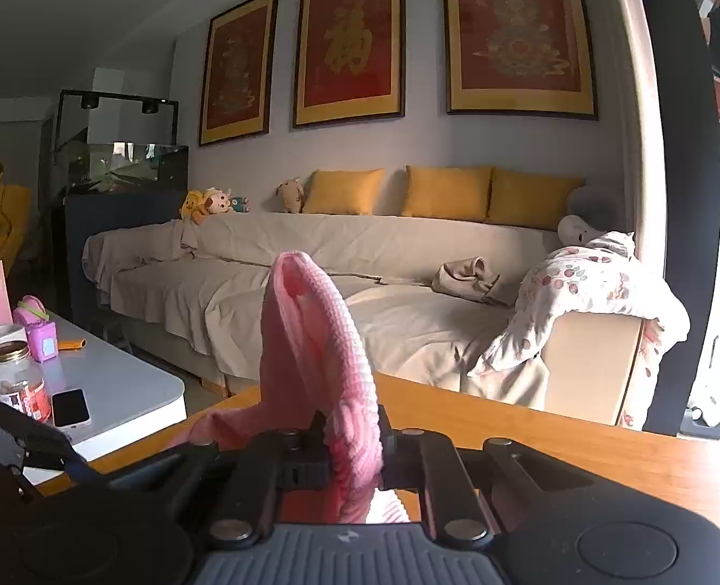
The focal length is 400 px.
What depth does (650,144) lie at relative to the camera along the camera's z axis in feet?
2.913

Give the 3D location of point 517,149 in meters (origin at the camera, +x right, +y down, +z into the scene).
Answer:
(0.686, -0.633, 1.566)

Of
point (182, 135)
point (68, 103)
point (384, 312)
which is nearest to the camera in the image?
point (384, 312)

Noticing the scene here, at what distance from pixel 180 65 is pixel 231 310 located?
251.3 centimetres

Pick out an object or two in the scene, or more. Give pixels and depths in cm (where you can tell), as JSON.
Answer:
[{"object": "flowered blanket", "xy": [594, 289], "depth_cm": 73.1}, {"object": "white coffee table", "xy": [130, 385], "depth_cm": 70.3}, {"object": "garment", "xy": [322, 342]}, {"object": "sofa", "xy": [397, 278]}]

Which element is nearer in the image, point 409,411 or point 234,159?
point 409,411

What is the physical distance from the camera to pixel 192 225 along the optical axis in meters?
2.327

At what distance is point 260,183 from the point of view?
230.6 cm

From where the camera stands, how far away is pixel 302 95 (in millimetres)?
2082

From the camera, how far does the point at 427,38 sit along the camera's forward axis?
65.66 inches

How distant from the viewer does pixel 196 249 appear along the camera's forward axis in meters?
2.306

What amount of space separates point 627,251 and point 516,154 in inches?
35.21

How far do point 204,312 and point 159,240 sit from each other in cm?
110.9

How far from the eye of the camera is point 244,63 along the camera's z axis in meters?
2.277

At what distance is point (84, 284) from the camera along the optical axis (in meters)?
1.982

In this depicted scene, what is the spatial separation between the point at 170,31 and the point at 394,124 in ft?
7.581

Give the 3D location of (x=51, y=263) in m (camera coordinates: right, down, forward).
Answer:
(-2.014, -0.234, 2.035)

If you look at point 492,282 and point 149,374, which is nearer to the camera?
point 149,374
